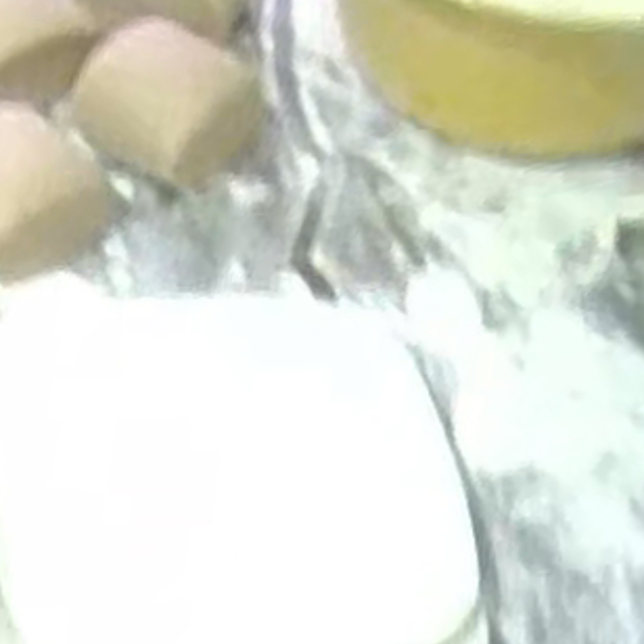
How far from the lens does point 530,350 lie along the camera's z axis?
0.573m

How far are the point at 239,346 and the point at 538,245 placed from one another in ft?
0.463

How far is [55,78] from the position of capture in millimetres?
629

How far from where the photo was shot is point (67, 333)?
0.548 m

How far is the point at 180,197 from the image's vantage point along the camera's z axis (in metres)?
0.605

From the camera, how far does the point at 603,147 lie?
25.99 inches

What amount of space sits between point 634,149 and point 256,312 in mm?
208

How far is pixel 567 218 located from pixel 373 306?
0.341 ft

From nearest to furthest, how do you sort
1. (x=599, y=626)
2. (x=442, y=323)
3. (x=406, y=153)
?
1. (x=599, y=626)
2. (x=442, y=323)
3. (x=406, y=153)

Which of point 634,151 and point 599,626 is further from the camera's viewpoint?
point 634,151

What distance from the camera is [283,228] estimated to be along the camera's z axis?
604mm

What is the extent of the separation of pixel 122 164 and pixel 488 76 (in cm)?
14.7

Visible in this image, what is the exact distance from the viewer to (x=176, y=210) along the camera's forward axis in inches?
23.61

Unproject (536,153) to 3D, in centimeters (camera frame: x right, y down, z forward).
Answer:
(8.8, -6.9, 64.7)

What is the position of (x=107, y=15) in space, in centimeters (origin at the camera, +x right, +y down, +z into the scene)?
(-8.9, -12.8, 63.8)

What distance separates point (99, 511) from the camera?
1.840ft

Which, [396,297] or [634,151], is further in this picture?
[634,151]

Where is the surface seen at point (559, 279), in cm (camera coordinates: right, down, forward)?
(9.1, -1.7, 60.5)

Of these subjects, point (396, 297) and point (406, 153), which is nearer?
point (396, 297)

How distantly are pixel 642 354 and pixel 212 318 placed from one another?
6.33 inches

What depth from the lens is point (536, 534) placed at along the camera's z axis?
517mm

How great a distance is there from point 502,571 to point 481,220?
17.4 centimetres

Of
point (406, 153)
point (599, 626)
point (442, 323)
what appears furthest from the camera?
point (406, 153)
